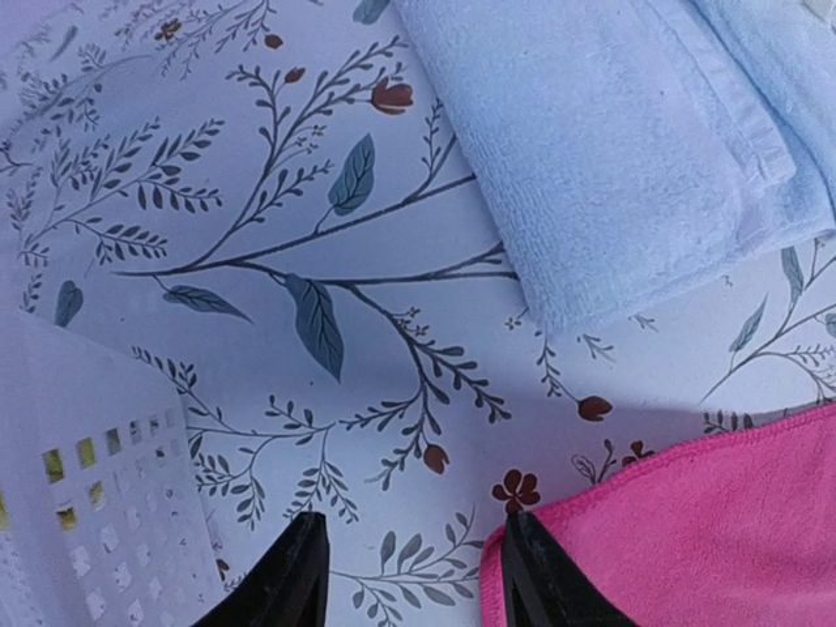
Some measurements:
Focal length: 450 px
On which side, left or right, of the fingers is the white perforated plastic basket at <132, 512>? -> left
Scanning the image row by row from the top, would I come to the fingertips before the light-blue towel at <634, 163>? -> No
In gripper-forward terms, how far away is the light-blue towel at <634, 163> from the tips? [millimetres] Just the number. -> 65
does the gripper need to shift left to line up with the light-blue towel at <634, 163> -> No
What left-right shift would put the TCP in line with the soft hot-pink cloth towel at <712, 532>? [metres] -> right: 0.118
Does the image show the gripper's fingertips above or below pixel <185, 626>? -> Above
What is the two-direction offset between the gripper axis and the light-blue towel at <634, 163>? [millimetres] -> right: 67 / up: 75
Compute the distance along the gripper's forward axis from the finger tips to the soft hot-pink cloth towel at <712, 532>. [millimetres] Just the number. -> 20
